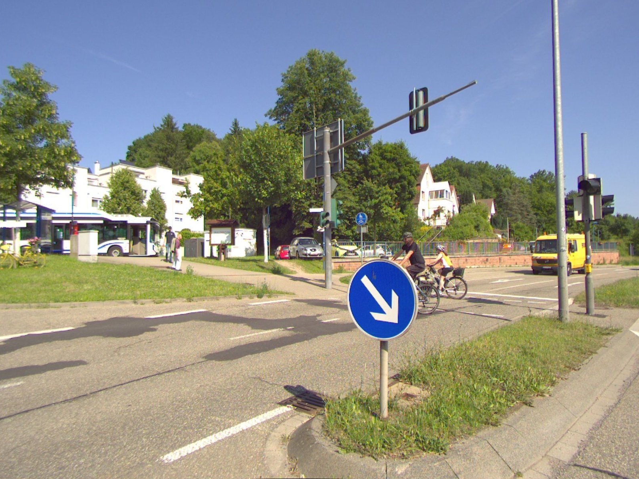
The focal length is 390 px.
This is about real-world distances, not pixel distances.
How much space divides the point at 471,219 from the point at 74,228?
40.8 metres

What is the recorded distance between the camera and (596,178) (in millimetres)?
9719

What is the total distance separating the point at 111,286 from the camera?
11.8 m

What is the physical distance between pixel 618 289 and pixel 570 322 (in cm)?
669

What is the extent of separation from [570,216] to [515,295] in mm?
4005

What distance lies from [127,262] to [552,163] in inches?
680

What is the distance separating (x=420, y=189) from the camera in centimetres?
5588

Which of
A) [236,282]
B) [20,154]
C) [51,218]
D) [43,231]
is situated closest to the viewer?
[236,282]

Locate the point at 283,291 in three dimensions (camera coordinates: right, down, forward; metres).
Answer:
(-1.21, 1.67, 12.99)

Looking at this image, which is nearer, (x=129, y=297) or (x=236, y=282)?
(x=129, y=297)

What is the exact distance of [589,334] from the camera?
645 cm

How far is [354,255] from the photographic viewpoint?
26.6 m

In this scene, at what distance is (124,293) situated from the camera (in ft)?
35.8

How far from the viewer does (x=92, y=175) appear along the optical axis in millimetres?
54727

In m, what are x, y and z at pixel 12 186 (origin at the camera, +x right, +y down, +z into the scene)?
(-13.89, -2.31, 17.13)

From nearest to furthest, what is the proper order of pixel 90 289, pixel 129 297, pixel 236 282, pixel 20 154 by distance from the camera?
pixel 129 297 → pixel 90 289 → pixel 236 282 → pixel 20 154

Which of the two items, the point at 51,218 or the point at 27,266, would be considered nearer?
the point at 27,266

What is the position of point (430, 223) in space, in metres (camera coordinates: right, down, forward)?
(13.33, -1.87, 48.09)

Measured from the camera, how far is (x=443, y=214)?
46855 millimetres

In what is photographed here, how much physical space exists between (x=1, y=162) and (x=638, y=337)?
20353mm

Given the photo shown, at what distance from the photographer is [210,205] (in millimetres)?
23891

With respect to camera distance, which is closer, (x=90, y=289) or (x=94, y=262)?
(x=90, y=289)

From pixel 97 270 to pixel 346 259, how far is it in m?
14.2
